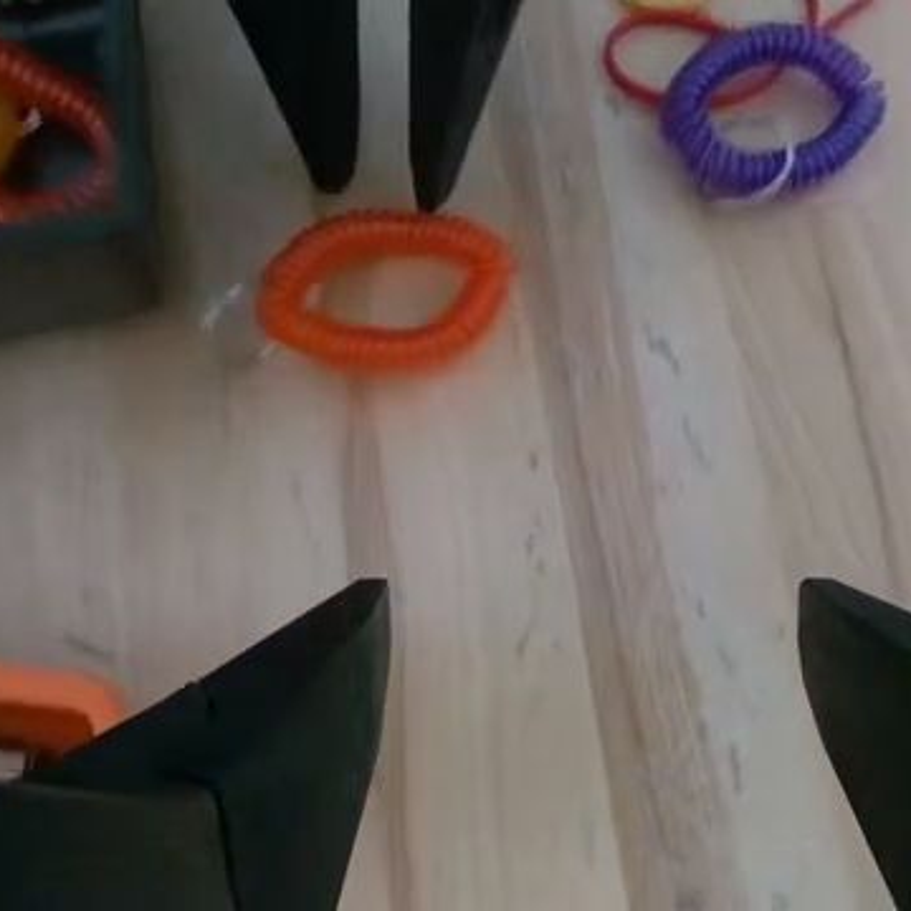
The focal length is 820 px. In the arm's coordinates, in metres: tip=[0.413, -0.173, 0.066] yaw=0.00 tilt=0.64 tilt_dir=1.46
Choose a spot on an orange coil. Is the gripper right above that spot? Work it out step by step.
Orange coil: at (353, 239)
Going straight down, the gripper lands at: (537, 642)
Offset right in the picture ≈ -0.043 m
Offset up in the picture ≈ 0.089 m
Picture right, in the arm's axes = (cos(yaw), sin(yaw)) = (cos(0.00), sin(0.00)) = (1.000, 0.000)
Picture up, in the arm's axes = (-sin(yaw), cos(yaw)) = (0.000, 1.000)
Move = offset right × picture right + offset up × picture up = -0.043 × (1.000, 0.000) + 0.089 × (0.000, 1.000) = (-0.043, 0.089) m
Target = tip + move = (0.413, -0.173) + (-0.043, 0.089) = (0.370, -0.084) m
Length of the move = √((-0.043)² + 0.089²) = 0.099 m
Lined up (within 0.02 m)? 0.099 ≥ 0.02, so no
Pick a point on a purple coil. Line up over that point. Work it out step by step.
Purple coil: at (737, 175)
Going straight down, the gripper lands at: (537, 642)
Offset right in the picture ≈ 0.047 m
Offset up in the picture ≈ 0.108 m
Picture right, in the arm's axes = (cos(yaw), sin(yaw)) = (cos(0.00), sin(0.00)) = (1.000, 0.000)
Picture up, in the arm's axes = (-sin(yaw), cos(yaw)) = (0.000, 1.000)
Move = offset right × picture right + offset up × picture up = 0.047 × (1.000, 0.000) + 0.108 × (0.000, 1.000) = (0.047, 0.108) m
Target = tip + move = (0.413, -0.173) + (0.047, 0.108) = (0.460, -0.065) m
Length of the move = √(0.047² + 0.108²) = 0.118 m
Lined up before the move (within 0.02 m)? 0.118 ≥ 0.02, so no
